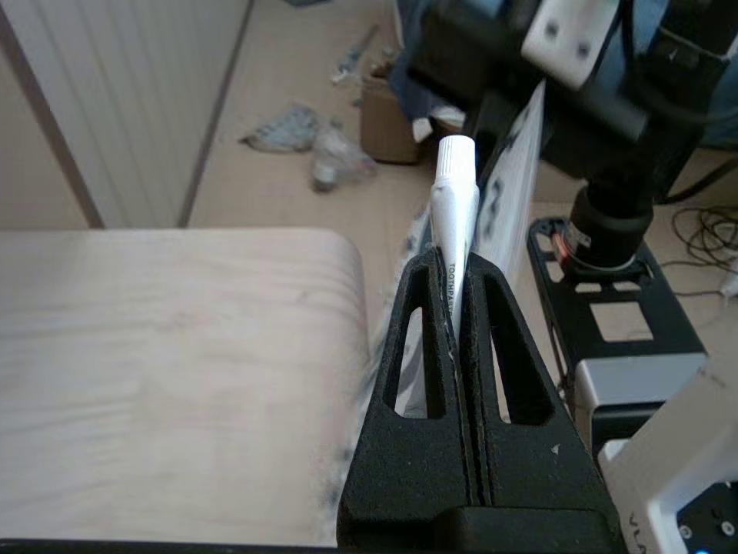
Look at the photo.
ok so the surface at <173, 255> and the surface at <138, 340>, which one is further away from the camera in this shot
the surface at <173, 255>
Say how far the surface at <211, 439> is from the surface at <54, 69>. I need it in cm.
77.8 cm
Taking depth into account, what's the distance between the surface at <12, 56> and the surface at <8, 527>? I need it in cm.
24.3 cm
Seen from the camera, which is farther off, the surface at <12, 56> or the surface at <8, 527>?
the surface at <12, 56>
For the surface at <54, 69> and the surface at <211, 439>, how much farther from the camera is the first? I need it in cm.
53.4 cm
